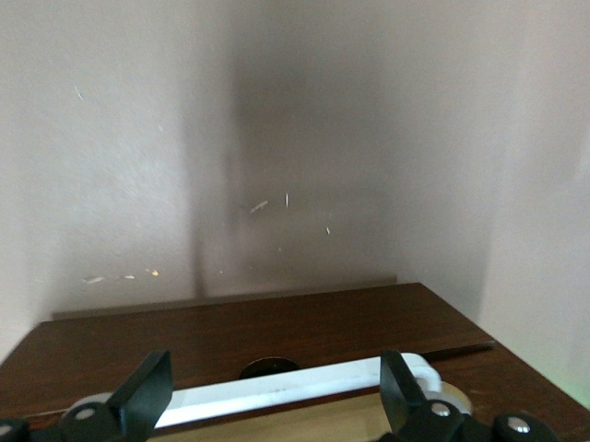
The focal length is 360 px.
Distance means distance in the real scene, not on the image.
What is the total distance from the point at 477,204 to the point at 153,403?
1.074ft

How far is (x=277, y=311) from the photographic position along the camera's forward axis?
0.29 m

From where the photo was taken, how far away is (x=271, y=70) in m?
0.27

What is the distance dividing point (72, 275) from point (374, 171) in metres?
0.26

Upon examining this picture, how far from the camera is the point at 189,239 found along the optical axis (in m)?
0.29

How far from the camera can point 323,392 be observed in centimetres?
18.1

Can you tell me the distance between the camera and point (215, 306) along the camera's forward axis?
296mm

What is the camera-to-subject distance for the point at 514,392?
0.669 feet

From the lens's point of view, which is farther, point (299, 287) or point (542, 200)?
point (542, 200)

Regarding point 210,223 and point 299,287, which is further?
point 299,287

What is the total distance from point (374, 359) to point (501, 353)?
98 millimetres

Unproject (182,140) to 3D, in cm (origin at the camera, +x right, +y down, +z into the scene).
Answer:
(-8.7, -6.4, 26.8)

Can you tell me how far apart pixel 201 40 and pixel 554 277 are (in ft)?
1.42

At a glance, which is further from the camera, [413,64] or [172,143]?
[413,64]

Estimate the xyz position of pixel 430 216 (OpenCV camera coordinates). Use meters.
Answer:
(0.126, -0.008, 0.339)

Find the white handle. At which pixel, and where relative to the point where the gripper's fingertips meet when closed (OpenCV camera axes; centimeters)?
(295, 388), offset (0.9, 1.8, 1.1)

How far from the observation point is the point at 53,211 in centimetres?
25.9

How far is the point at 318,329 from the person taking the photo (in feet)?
0.86
